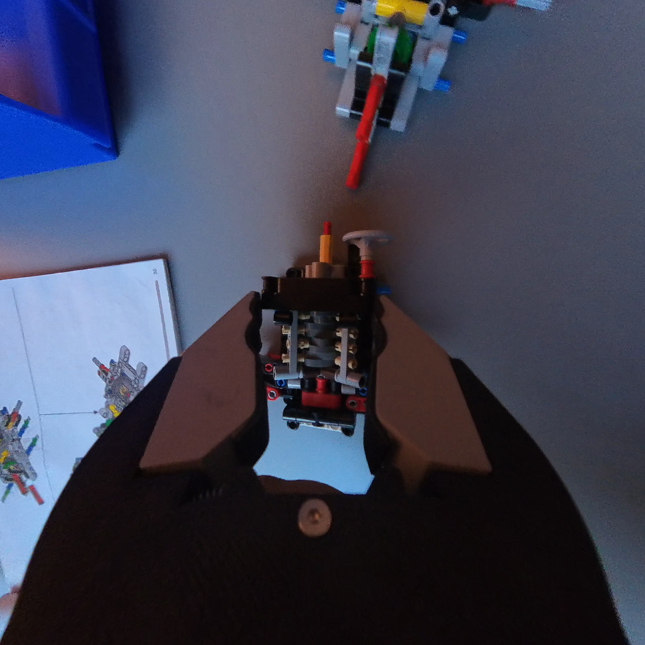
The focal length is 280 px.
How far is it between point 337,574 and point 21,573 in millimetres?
364

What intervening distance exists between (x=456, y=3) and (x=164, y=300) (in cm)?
22.7

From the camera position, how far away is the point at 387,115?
156mm

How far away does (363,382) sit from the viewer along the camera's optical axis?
144 mm

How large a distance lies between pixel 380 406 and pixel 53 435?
272 mm

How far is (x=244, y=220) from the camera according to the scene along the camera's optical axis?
0.182 m

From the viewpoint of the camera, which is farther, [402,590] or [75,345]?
[75,345]

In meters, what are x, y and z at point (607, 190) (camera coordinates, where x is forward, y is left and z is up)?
(0.155, -0.154, 0.071)

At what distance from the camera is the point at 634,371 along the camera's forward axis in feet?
0.536

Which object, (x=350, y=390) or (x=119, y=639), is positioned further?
(x=350, y=390)

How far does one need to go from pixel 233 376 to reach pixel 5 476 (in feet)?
0.954

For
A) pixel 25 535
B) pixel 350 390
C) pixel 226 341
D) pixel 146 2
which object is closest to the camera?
pixel 226 341

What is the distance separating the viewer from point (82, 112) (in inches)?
5.66

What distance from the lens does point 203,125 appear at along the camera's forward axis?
7.01 inches

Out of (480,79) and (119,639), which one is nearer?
(119,639)

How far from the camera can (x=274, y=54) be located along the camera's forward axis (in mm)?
168

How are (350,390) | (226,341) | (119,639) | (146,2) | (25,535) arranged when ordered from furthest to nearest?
1. (25,535)
2. (146,2)
3. (350,390)
4. (226,341)
5. (119,639)

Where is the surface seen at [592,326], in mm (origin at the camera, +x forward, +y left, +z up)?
(164, -154, -2)

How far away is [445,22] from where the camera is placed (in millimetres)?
142

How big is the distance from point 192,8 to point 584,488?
0.378 metres

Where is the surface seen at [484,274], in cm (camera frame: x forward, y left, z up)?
(16.8, -9.5, 2.8)

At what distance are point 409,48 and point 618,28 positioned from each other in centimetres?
11.0

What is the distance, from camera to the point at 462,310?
172 mm
